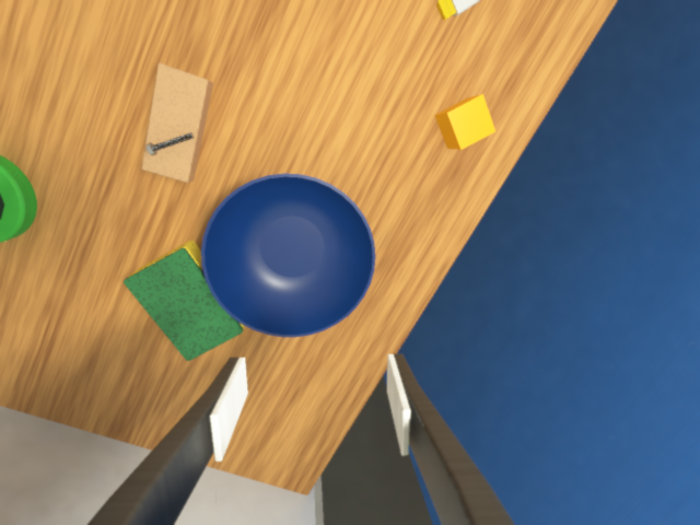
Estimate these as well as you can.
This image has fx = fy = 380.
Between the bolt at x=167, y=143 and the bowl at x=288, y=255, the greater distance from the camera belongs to the bowl.
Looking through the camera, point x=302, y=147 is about 38.6 centimeters away.
